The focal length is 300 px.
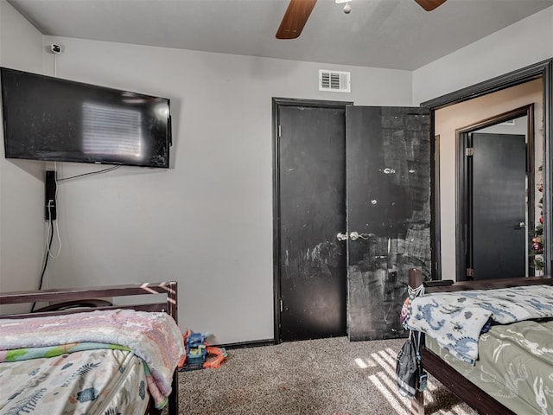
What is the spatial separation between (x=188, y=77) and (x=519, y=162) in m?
3.75

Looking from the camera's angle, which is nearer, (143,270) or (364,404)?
(364,404)

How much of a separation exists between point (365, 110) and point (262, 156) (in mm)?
993

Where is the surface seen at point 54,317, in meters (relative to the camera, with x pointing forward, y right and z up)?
(1.28, -0.95, -0.47)

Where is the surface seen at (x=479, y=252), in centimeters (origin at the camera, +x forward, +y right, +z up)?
(339, 231, -50)

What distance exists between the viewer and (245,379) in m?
2.03

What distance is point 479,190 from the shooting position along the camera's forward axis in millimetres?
3398

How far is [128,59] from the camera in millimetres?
2324

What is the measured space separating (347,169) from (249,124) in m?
0.94

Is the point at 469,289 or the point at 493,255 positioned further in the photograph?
the point at 493,255

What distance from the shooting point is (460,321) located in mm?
1302

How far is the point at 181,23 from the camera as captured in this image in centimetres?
206

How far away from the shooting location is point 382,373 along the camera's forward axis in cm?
207

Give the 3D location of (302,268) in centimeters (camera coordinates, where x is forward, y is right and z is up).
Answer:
(266, 23, -54)

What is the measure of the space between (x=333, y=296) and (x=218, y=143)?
1.68m

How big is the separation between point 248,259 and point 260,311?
1.52 ft

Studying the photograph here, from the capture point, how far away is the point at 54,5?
6.09 feet

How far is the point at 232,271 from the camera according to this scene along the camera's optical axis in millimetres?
2535

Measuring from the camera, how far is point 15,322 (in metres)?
1.24

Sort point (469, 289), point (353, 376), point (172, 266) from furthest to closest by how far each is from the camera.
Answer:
point (172, 266) > point (353, 376) > point (469, 289)

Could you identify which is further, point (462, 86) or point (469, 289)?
point (462, 86)

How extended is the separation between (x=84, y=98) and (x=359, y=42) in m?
2.05

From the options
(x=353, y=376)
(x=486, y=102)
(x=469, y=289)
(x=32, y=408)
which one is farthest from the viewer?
(x=486, y=102)
